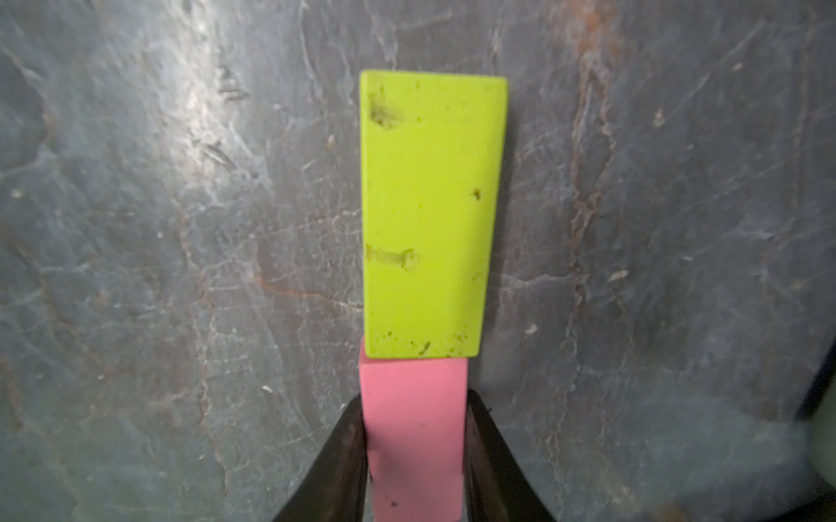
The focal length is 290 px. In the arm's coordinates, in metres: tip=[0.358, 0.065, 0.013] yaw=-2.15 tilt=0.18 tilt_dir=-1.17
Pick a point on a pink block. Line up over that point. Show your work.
Pink block: at (413, 451)
Going straight down, the gripper lands at: (412, 419)
Error right in the image ≈ -0.001 m
Error up in the image ≈ 0.000 m
Image right, in the arm's axes = (cos(yaw), sin(yaw)) = (cos(-2.15), sin(-2.15)) = (-0.547, -0.837)
Image up, in the arm's axes = (-sin(yaw), cos(yaw)) = (0.837, -0.547)
Move = error right * image right + error up * image up = -0.001 * (-0.547, -0.837) + 0.000 * (0.837, -0.547) = (0.001, 0.001) m
Goal = tip + move = (0.358, 0.065) + (0.001, 0.001) = (0.359, 0.066) m
Distance to move = sqrt(0.001^2 + 0.001^2) = 0.001 m
Lined up to begin with (within 0.02 m)? 0.001 < 0.02, so yes
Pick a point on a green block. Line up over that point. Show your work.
Green block: at (429, 213)
Going straight down, the gripper lands at: (412, 419)
Error right in the image ≈ 0.001 m
Error up in the image ≈ 0.065 m
Image right, in the arm's axes = (cos(yaw), sin(yaw)) = (cos(-2.15), sin(-2.15)) = (-0.547, -0.837)
Image up, in the arm's axes = (-sin(yaw), cos(yaw)) = (0.837, -0.547)
Move = error right * image right + error up * image up = 0.001 * (-0.547, -0.837) + 0.065 * (0.837, -0.547) = (0.054, -0.036) m
Goal = tip + move = (0.358, 0.065) + (0.054, -0.036) = (0.412, 0.029) m
Distance to move = sqrt(0.054^2 + (-0.036)^2) = 0.065 m
Lined up to begin with (within 0.02 m)? 0.065 >= 0.02, so no
